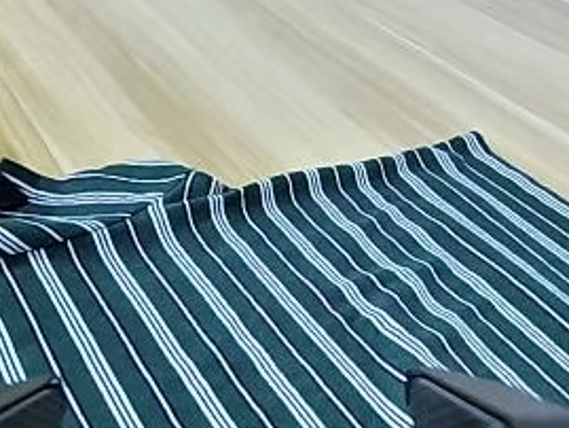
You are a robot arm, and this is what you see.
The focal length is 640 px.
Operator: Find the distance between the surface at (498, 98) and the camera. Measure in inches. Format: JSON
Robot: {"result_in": 19}
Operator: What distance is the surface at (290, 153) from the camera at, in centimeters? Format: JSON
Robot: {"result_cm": 40}
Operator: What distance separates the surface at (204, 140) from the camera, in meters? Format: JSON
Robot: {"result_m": 0.40}
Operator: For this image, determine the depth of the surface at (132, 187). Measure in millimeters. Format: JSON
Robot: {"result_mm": 353}
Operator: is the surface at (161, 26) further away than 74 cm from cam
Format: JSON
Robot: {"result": false}
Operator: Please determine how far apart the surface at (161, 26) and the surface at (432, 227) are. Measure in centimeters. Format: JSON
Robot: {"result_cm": 29}
